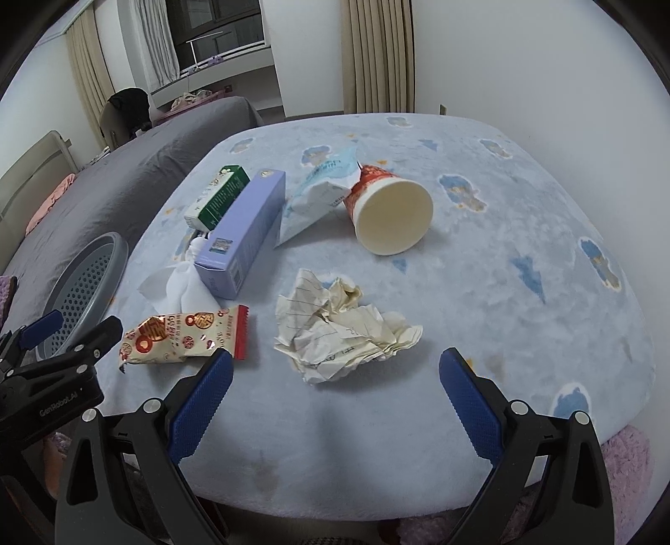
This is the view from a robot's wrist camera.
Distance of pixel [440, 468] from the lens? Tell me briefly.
Maybe 12.2 cm.

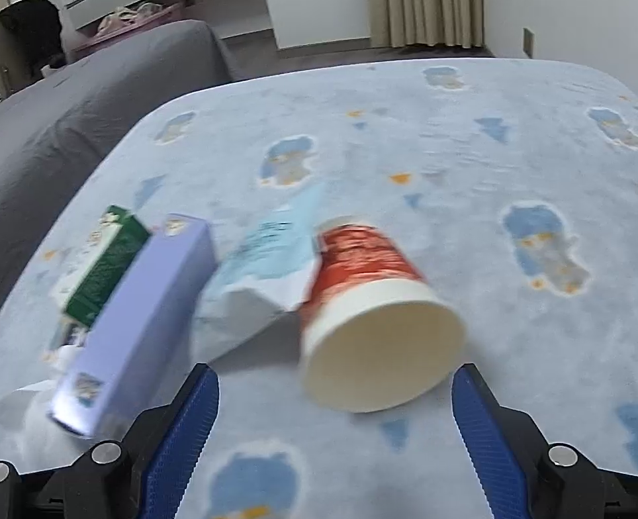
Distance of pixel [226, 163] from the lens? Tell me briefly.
Maybe 38.5 cm.

